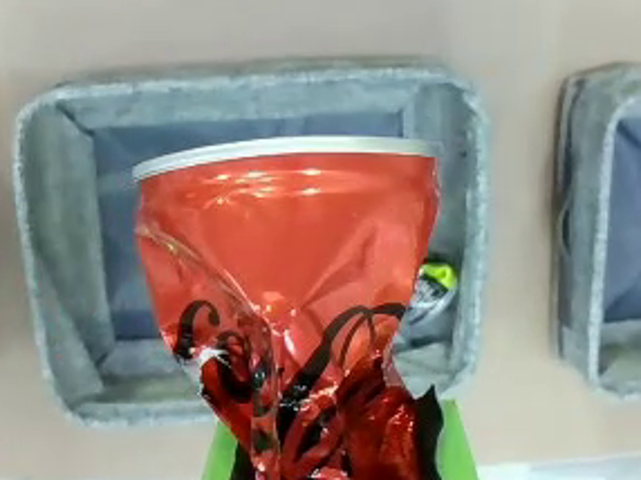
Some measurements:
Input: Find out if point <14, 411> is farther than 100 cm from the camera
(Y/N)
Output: N.
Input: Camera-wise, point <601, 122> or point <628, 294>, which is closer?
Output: Point <601, 122>.
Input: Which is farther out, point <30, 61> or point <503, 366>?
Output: Point <503, 366>.
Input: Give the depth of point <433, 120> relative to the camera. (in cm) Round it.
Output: 55 cm.
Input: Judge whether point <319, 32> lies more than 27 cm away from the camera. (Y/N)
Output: Y.
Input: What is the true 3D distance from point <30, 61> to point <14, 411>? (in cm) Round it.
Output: 27 cm.
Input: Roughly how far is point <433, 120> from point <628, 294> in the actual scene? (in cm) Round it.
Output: 21 cm.
